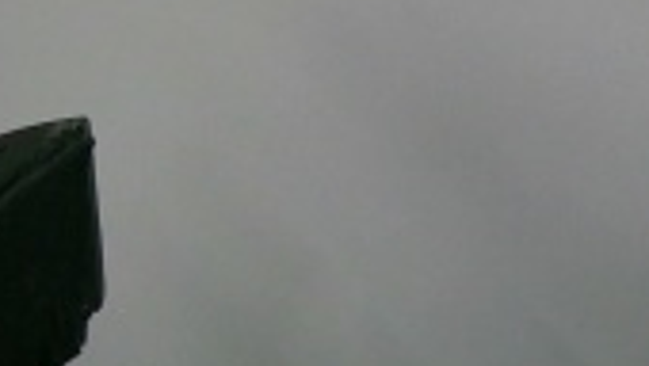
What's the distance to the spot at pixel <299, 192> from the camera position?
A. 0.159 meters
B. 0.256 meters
A. 0.159 meters
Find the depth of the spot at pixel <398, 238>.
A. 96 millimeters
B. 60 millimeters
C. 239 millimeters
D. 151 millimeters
D. 151 millimeters
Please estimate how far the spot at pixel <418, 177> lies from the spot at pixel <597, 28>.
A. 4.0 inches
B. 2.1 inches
B. 2.1 inches
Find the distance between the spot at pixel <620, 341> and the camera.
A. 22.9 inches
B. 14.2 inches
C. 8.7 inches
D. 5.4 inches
D. 5.4 inches
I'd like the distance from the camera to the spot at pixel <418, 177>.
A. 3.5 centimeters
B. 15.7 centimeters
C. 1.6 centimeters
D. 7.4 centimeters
B. 15.7 centimeters
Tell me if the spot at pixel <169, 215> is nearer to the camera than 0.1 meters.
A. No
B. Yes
A. No
